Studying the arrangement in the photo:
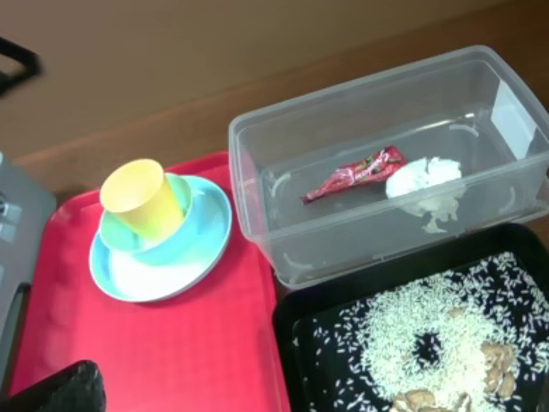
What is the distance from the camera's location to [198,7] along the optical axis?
652 millimetres

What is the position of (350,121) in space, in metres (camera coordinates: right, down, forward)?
(0.094, -0.103, 0.556)

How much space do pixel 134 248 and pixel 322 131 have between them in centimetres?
26.2

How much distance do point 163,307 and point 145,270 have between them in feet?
0.194

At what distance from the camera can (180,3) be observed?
64.4 centimetres

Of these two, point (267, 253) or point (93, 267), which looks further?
point (93, 267)

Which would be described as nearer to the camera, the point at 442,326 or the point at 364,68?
the point at 442,326

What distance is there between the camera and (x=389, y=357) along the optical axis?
42.0 cm

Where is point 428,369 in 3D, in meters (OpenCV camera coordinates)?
(0.142, 0.150, 0.403)

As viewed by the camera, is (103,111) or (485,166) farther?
(103,111)

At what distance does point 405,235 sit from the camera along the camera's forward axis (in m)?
0.466

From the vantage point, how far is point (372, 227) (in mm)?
446

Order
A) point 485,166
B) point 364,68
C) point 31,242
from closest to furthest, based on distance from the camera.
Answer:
point 485,166 < point 31,242 < point 364,68

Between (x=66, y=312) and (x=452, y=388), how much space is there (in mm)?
442

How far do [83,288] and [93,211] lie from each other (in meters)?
0.125

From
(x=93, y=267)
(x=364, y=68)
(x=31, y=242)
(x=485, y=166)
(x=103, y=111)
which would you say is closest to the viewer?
(x=485, y=166)

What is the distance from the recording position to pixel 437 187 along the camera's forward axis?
40.8 cm

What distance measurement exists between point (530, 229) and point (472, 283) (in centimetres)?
9.1

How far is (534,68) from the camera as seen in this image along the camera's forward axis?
597 millimetres

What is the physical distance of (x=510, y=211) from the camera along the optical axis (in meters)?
0.457

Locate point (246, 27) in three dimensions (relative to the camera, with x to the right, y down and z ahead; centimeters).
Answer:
(-3.9, -26.1, 68.1)

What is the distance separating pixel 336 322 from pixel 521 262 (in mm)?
198

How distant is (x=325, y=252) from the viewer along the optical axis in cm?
46.7
